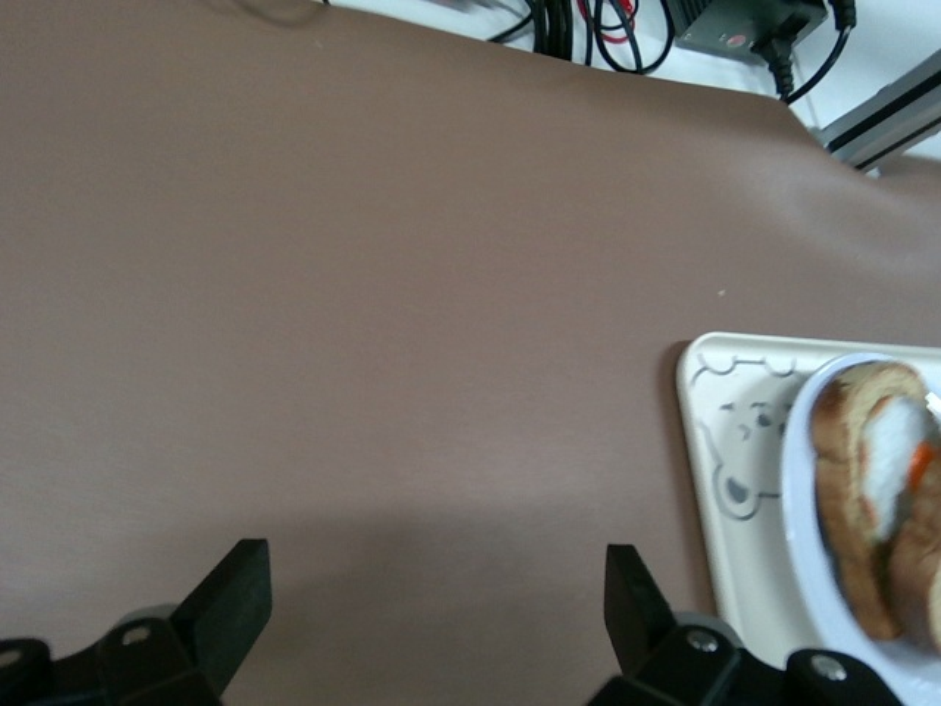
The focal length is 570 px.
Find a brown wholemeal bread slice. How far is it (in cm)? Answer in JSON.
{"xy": [854, 397], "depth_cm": 32.7}
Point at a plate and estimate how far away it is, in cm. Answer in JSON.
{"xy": [909, 669], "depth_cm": 33.4}
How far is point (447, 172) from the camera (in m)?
0.33
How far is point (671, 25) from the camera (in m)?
0.47
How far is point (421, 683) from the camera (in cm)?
24.1
